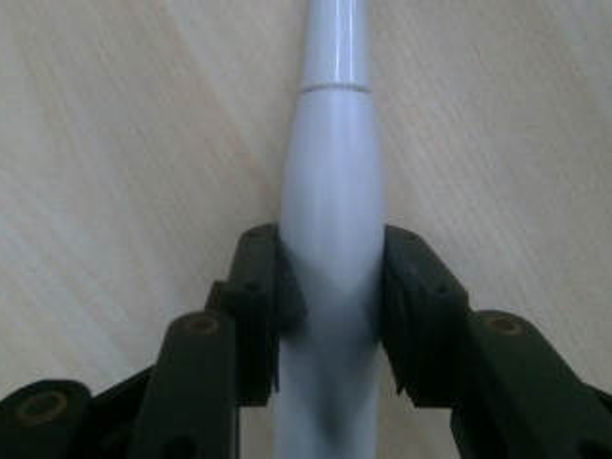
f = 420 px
**Question:** I'm trying to figure out if the handle located at [333, 173] or the spot at [106, 169] is closer to the camera. Which?
**Answer:** the handle located at [333, 173]

**Question:** I want to know how far the spot at [377, 318] is from the camera. Measure in centimetres.
**Answer:** 9.0 cm

**Question:** How far off is the spot at [293, 287] from whoever took this picture (centimetres)?
**Answer:** 8.7 cm

**Question:** The spot at [146, 240] is how far from the camera (centimetres)?
**Answer:** 11.3 cm

**Question:** Which is nearer to the camera, would you say: the spot at [419, 251] or the spot at [498, 299]?
**Answer:** the spot at [419, 251]

**Question:** Report the depth value at the spot at [60, 106]. Measure in centimetres.
**Answer:** 10.7 cm

